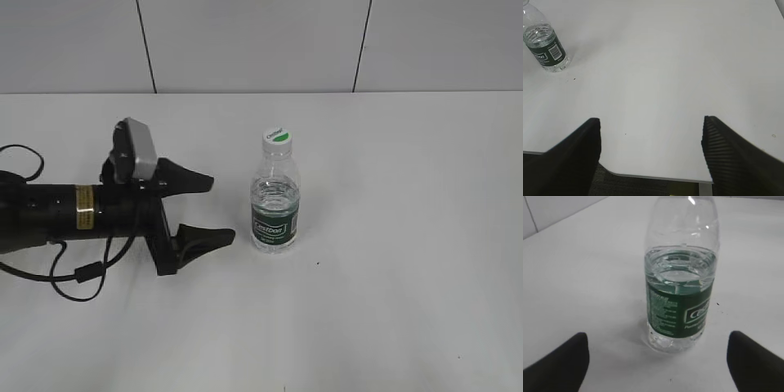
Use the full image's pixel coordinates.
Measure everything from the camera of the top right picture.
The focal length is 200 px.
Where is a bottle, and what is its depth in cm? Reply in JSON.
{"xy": [545, 43], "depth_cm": 39.5}
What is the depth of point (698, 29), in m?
0.534
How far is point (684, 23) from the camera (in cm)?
55.0
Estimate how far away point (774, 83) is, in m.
0.426
